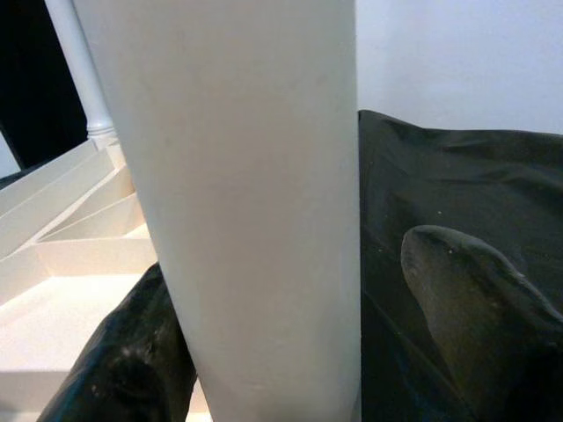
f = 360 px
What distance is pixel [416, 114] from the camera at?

47.7 centimeters

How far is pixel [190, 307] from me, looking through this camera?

6.1 centimeters

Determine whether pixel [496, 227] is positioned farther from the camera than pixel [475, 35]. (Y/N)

N

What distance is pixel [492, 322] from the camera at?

6.4 centimeters

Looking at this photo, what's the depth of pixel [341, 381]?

7.0 centimeters

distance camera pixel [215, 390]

6.8 centimeters

